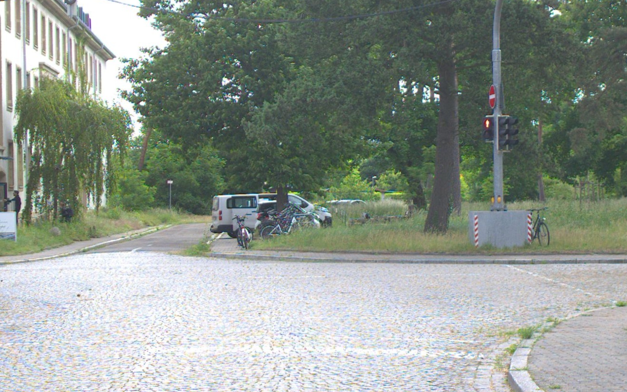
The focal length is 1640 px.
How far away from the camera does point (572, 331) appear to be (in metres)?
18.1

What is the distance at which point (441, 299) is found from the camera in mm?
24447

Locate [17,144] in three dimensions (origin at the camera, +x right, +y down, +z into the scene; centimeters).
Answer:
(-1253, -217, 6931)

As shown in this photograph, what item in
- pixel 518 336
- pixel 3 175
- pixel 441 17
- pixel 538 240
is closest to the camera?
pixel 518 336

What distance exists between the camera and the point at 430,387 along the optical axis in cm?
1362

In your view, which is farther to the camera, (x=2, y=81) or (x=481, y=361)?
(x=2, y=81)

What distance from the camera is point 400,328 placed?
1925 cm

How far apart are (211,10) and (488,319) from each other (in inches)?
1789

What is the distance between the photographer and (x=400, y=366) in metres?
15.2

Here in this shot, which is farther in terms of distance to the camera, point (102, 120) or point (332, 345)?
point (102, 120)

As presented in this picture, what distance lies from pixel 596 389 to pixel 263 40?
4679 cm

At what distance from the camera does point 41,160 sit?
252ft

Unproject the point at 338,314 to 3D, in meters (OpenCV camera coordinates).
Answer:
(0.33, 1.53, 21.30)

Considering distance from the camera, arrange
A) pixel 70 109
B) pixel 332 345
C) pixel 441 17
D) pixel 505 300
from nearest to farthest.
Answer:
pixel 332 345, pixel 505 300, pixel 441 17, pixel 70 109

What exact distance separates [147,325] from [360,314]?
9.96 ft

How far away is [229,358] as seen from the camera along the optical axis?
51.3ft

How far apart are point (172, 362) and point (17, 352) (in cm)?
244

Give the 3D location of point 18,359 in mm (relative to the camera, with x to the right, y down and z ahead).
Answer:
(-2917, 1601, 16187)

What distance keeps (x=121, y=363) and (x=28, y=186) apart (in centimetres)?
5859

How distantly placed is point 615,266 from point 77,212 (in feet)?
126

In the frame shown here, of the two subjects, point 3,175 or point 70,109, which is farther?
point 70,109

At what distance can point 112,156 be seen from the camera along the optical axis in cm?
7297

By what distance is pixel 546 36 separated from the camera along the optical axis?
145ft
